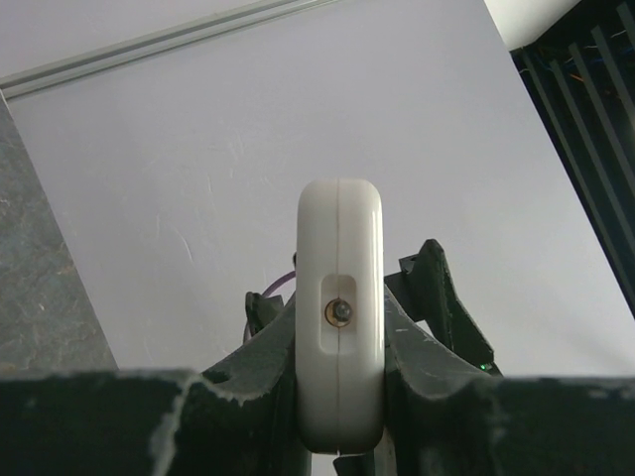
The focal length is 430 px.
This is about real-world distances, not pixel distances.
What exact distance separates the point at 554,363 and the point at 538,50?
208.2 centimetres

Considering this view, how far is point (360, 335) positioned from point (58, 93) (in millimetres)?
867

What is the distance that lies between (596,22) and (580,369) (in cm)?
189.0

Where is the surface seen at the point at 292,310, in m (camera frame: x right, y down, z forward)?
(-0.007, 0.019, 0.115)

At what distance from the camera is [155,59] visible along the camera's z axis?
0.801 m

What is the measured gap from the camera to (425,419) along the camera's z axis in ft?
0.171

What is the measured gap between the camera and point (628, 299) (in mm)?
2261

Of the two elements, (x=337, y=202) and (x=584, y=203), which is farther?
(x=584, y=203)

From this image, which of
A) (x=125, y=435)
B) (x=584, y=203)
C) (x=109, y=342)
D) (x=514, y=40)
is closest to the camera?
(x=125, y=435)

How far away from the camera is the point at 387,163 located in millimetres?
824

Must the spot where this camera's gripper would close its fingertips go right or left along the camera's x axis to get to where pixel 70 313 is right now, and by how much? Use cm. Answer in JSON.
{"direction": "left", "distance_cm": 35.6}

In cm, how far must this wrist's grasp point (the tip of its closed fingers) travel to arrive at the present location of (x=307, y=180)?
67.1

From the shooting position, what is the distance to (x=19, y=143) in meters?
0.707

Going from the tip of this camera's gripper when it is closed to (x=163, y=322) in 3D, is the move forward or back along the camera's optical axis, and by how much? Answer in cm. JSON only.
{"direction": "forward", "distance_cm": 59.9}

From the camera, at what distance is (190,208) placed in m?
0.779

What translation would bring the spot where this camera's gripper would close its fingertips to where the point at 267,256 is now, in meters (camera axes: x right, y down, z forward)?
(-0.098, 0.014, 0.635)

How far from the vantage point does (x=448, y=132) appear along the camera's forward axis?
0.843m

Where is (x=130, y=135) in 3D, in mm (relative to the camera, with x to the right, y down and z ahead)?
(-329, -181, 781)

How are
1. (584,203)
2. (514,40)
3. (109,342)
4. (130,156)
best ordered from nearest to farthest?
1. (109,342)
2. (130,156)
3. (514,40)
4. (584,203)

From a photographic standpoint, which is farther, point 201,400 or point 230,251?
point 230,251

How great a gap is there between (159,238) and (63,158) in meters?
0.208

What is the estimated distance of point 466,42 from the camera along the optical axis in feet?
2.859

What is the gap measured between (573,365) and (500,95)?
57.2 centimetres

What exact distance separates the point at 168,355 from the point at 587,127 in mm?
2308

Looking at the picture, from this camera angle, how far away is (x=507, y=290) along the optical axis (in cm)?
82.0

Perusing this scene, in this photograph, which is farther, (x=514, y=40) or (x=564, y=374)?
(x=514, y=40)

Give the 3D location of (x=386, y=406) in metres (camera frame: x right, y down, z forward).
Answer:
(0.015, 0.035, 0.089)
